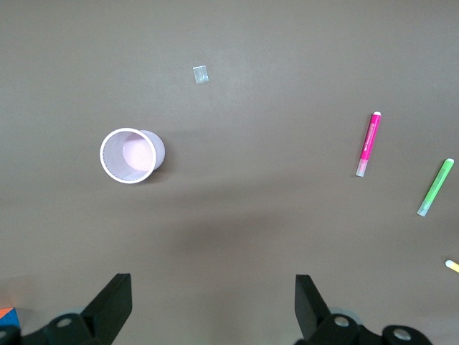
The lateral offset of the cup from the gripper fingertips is 18.1 cm to the left.
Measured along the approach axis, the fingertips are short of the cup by 38.0 cm.
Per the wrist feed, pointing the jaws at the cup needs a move up.
